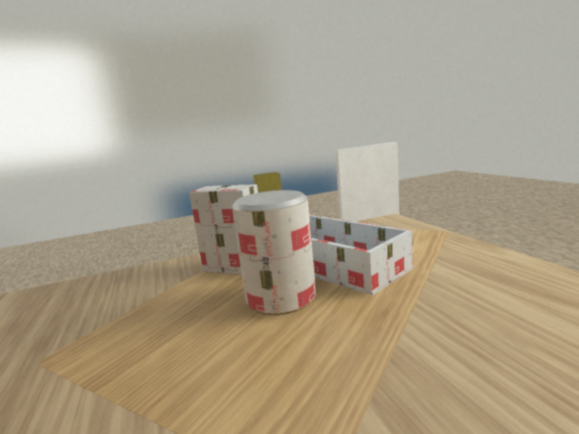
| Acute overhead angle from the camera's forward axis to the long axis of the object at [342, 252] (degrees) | 42 |
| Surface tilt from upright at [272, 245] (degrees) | 0 |
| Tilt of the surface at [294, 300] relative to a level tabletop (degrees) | 90 |
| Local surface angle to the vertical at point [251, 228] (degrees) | 0 |
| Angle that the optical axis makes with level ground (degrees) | 14 |
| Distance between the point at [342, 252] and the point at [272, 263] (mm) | 89 |
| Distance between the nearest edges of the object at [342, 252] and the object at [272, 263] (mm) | 24 |
